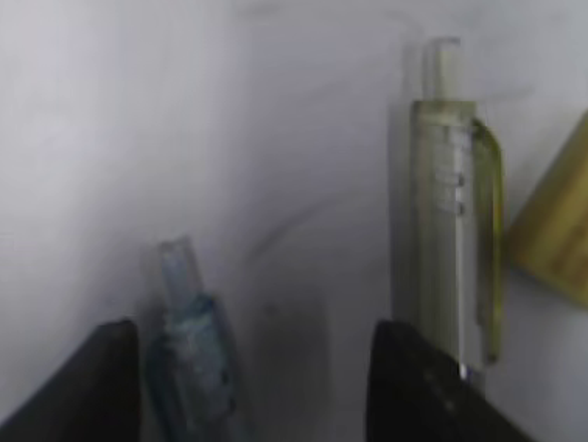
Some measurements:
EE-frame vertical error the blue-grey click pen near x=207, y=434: 14 millimetres down.
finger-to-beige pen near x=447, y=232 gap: 44 millimetres.
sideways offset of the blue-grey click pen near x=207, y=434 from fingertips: 8 millimetres to the left.
